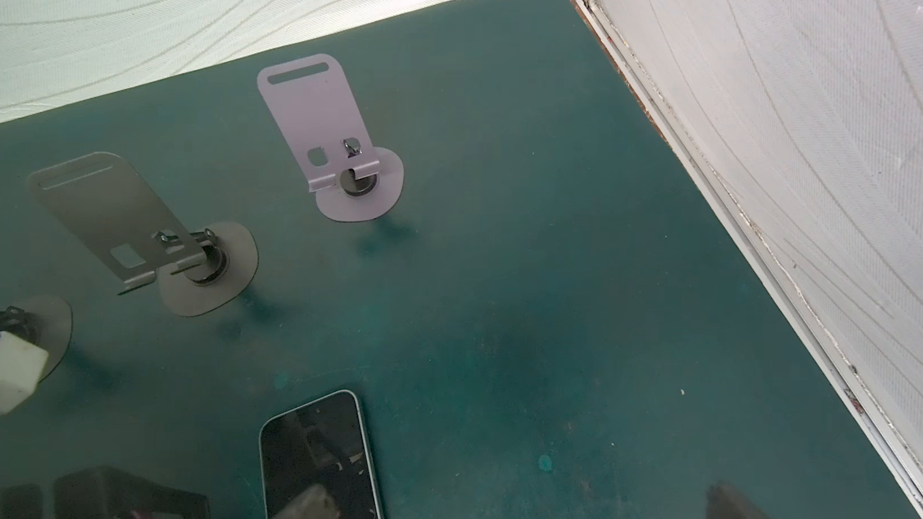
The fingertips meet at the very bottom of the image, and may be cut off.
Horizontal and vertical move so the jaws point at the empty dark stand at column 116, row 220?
About 271 mm left and 10 mm up.

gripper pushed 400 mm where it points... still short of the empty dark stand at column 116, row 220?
no

